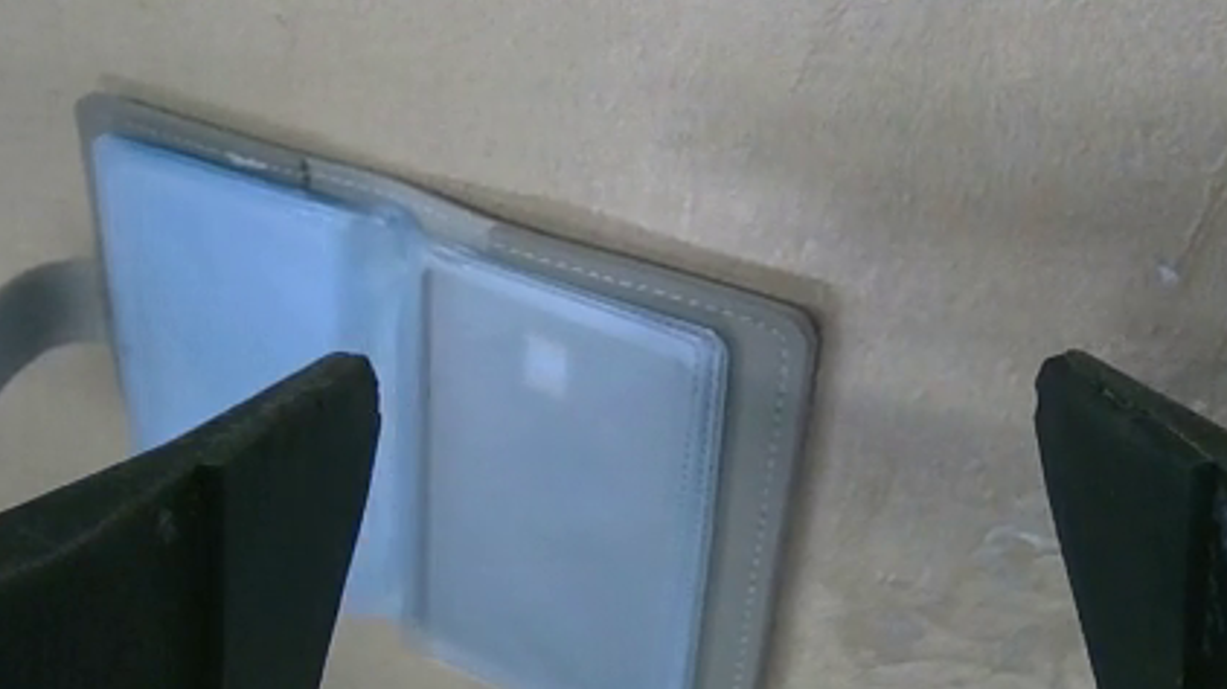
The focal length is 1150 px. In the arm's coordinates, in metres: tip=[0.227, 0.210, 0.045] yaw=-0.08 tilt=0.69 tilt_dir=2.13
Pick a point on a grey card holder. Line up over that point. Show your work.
Grey card holder: at (594, 408)
Spot straight below the gripper: (805, 288)
Offset right in the picture ≈ -0.035 m
Offset up in the picture ≈ -0.026 m
Picture right, in the arm's axes = (cos(yaw), sin(yaw)) = (cos(-0.08), sin(-0.08)) = (0.997, -0.080)
Picture up, in the arm's axes = (-sin(yaw), cos(yaw)) = (0.080, 0.997)
Move = offset right × picture right + offset up × picture up = -0.035 × (0.997, -0.080) + (-0.026) × (0.080, 0.997) = (-0.037, -0.023) m
Goal = tip + move = (0.227, 0.210) + (-0.037, -0.023) = (0.190, 0.187) m
Length of the move = √((-0.037)² + (-0.023)²) = 0.044 m
Lined up already (within 0.02 m)? 0.044 ≥ 0.02, so no
